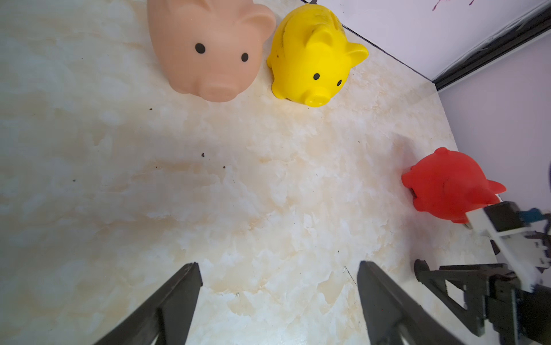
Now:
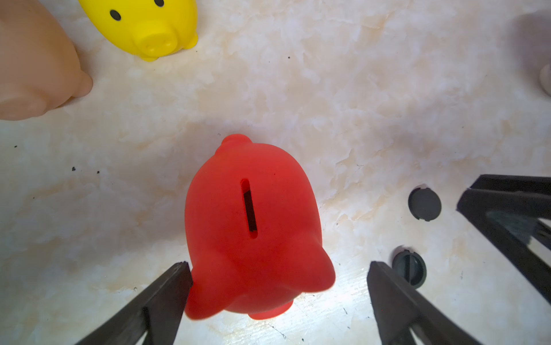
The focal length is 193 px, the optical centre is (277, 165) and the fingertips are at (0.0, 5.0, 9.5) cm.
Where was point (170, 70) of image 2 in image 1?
[290, 112]
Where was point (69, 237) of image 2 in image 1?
[184, 221]
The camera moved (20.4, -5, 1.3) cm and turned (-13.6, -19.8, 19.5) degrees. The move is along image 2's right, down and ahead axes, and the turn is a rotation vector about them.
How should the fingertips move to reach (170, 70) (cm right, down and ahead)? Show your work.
In image 1: (290, 112)
Lens distortion: small
Without the rotation = (290, 112) rotated by (13.6, 19.8, -19.5) degrees = (334, 38)
Parallax in x = 334 - 170 = 164 px
Pixels from centre = 334 - 277 = 57 px
Depth = (focal length * move right - pixels from centre * move ahead) / parallax = (193 * 20.4 - 57 * 1.3) / 164 = (3937.2 - 74.1) / 164 = 3863.1 / 164 = 23.6 cm
Right of the camera ~ -13.1 cm
Down from the camera ~ -10.9 cm
Offset = (right, down, depth) - fingertips = (-13.1, -10.9, 23.6) - (0.0, 5.0, 9.5) = (-13.1, -15.9, 14.1) cm
Between the fingers? no
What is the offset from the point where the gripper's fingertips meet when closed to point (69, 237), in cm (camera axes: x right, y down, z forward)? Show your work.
In image 1: (184, 221)
Lens distortion: small
Without the rotation = (184, 221) rotated by (13.6, 19.8, -19.5) degrees = (272, 185)
Parallax in x = 272 - 69 = 203 px
Pixels from centre = 272 - 277 = -5 px
Depth = (focal length * move right - pixels from centre * move ahead) / parallax = (193 * 20.4 - (-5) * 1.3) / 203 = (3937.2 - (-6.5)) / 203 = 3943.7 / 203 = 19.4 cm
Right of the camera ~ -21.0 cm
Down from the camera ~ 6.8 cm
Offset = (right, down, depth) - fingertips = (-21.0, 6.8, 19.4) - (0.0, 5.0, 9.5) = (-21.0, 1.8, 9.9) cm
Between the fingers? no
